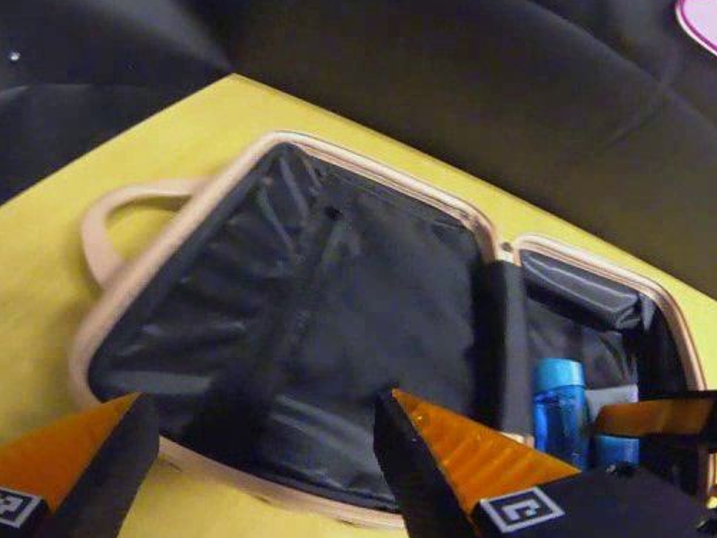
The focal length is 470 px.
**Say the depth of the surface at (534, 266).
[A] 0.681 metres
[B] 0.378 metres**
[B]

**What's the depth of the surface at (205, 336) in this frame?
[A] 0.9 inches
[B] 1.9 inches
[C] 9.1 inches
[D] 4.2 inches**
[C]

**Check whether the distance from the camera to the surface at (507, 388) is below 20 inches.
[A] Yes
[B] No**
[A]

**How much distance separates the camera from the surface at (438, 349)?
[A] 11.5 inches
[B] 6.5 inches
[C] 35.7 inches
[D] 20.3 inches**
[A]

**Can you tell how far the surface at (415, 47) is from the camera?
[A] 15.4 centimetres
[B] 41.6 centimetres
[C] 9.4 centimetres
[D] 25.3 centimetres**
[B]

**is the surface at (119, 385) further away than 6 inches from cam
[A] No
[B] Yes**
[B]

